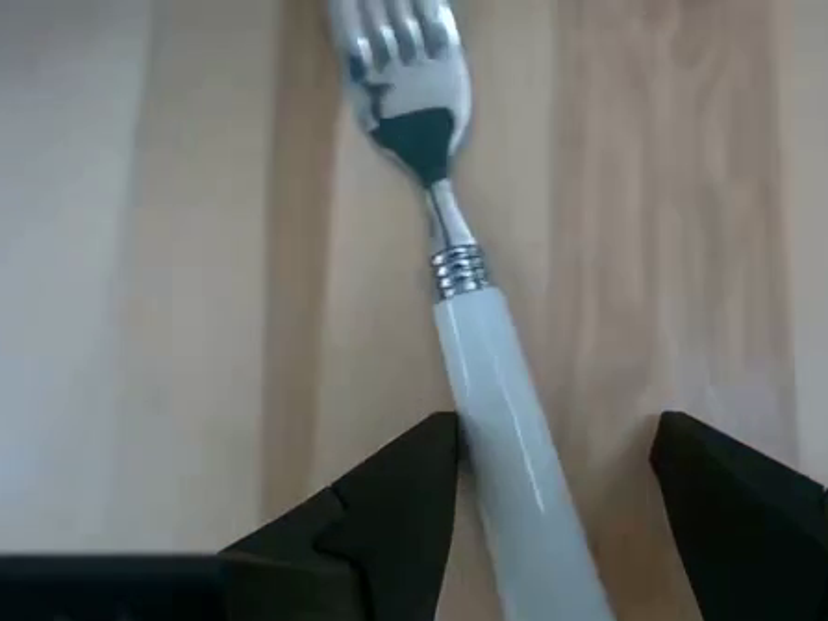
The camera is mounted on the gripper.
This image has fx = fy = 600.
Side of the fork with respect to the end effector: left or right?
left
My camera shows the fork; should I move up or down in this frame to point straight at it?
up
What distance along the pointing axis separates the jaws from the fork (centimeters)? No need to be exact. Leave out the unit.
3
